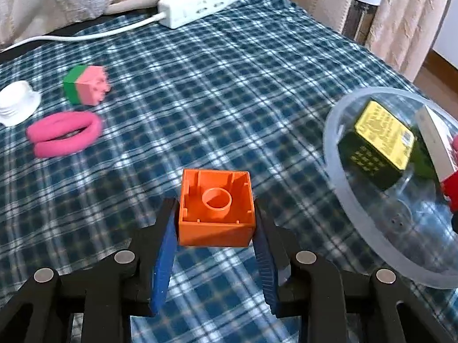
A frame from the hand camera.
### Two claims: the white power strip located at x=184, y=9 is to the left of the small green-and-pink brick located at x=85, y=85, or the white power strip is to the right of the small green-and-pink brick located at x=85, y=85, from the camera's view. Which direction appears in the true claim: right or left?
Right

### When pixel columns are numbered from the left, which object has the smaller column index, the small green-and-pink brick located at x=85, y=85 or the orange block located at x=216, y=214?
The small green-and-pink brick

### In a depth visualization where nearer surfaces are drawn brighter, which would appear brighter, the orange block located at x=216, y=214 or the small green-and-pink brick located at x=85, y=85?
The orange block

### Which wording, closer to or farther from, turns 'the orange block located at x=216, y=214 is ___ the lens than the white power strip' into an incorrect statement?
Farther from

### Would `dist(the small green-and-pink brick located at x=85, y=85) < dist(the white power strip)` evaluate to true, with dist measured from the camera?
Yes

